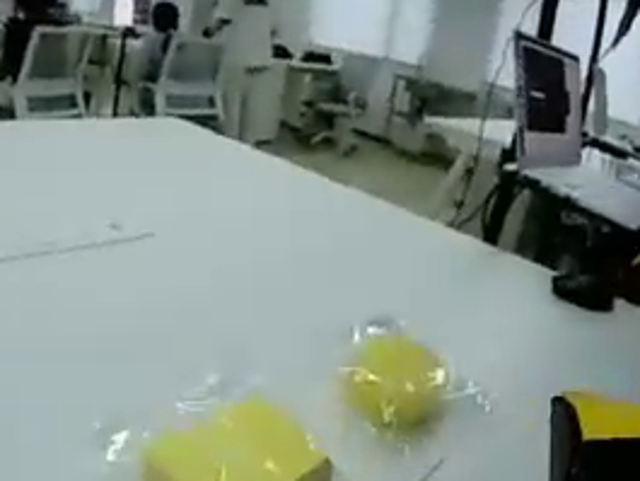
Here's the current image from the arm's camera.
Is a square block in the frame?
yes
